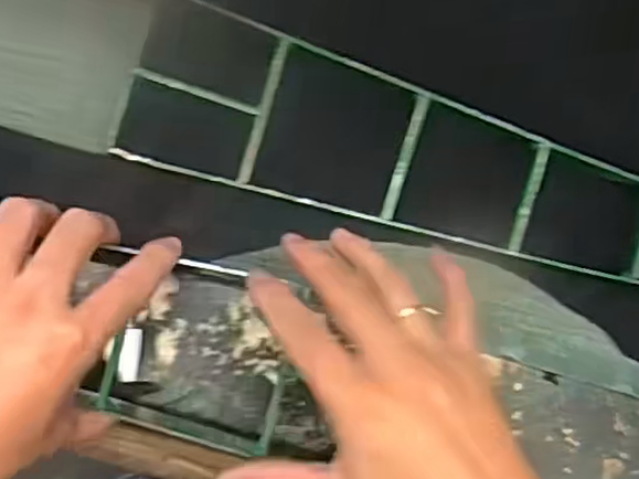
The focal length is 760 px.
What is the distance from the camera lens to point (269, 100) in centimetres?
47.1

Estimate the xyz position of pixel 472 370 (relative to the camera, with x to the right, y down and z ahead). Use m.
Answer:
(0.074, 0.063, 0.361)

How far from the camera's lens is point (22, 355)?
32.3cm

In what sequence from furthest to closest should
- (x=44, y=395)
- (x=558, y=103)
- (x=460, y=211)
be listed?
1. (x=460, y=211)
2. (x=558, y=103)
3. (x=44, y=395)

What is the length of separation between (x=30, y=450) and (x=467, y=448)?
193mm

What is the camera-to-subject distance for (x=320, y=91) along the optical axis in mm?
563

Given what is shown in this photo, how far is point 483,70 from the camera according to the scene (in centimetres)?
58.0

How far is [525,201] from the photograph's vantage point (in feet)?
1.604

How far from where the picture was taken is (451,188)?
68.2 cm

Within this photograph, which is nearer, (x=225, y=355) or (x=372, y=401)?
(x=372, y=401)

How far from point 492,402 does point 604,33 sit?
33.0cm

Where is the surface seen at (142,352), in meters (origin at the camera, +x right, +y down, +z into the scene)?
(-0.120, 0.077, 0.512)

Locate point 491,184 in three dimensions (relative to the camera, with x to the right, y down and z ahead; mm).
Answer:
(149, -47, 658)

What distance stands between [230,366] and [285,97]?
0.203 m

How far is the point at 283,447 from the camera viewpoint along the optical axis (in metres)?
0.511

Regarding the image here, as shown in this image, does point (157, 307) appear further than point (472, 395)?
Yes

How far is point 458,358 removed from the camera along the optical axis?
36.1 centimetres

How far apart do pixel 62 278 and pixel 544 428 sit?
1.191 feet

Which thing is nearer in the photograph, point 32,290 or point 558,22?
point 32,290

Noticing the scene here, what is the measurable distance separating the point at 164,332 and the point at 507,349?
0.769 ft

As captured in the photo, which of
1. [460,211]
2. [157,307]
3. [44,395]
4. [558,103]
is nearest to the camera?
[44,395]

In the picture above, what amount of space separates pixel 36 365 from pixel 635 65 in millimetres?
456

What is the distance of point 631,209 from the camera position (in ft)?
1.689
